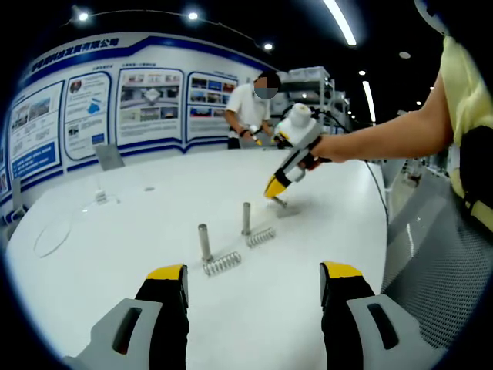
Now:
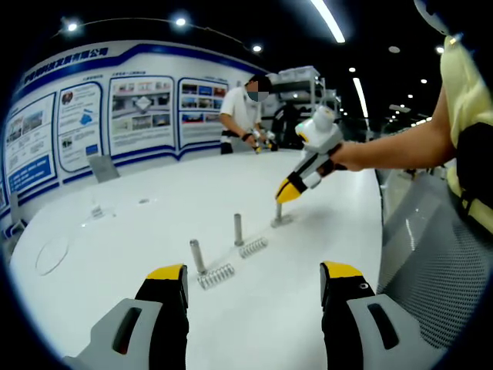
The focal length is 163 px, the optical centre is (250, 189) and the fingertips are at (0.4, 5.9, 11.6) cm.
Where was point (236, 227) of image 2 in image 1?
[244, 215]
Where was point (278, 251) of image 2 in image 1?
[285, 242]
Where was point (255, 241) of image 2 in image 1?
[262, 231]
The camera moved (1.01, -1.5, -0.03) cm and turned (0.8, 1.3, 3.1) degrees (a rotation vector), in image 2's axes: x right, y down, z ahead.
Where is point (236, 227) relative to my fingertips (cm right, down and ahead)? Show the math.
Match in image 1: (244, 215)
Lens distortion: small
With the camera's turn undone = (244, 215) rotated by (-0.8, -1.3, -3.1) degrees = (242, 218)
Parallax in y = 218 − 227 = -9 px, too small to triangulate
Depth by eye ≈ 25.8 cm
Right of the camera ≈ -2.4 cm
Down from the camera ≈ 6.1 cm
From the fingertips = (right, down, depth) − fingertips = (-2.4, 6.1, 25.8) − (0.4, 5.9, 11.6) = (-2.8, 0.2, 14.2) cm
Between the fingers? no
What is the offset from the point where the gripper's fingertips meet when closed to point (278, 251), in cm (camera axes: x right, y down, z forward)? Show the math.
Match in image 1: (285, 242)
Lens distortion: small
With the camera's turn undone = (285, 242) rotated by (-0.8, -1.3, -3.1) degrees = (284, 242)
Parallax in y = 242 − 251 = -9 px, too small to triangulate
Depth by eye ≈ 25.5 cm
Right of the camera ≈ 4.6 cm
Down from the camera ≈ 10.4 cm
From the fingertips = (right, down, depth) − fingertips = (4.6, 10.4, 25.5) − (0.4, 5.9, 11.6) = (4.2, 4.5, 13.9) cm
Between the fingers? no
